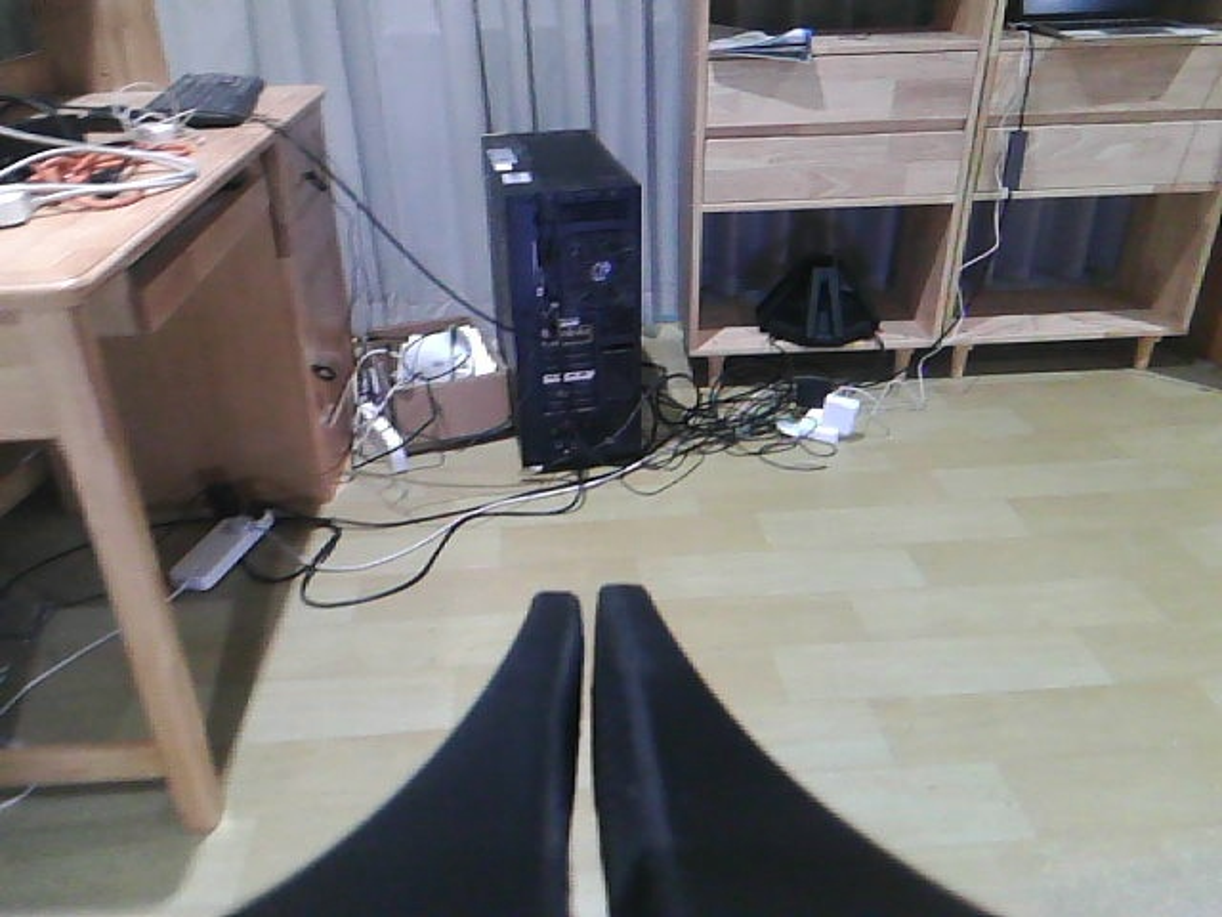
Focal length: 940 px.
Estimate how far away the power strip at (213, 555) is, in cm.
167.5
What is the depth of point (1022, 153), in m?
2.01
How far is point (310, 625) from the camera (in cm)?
155.3
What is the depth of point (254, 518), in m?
1.78
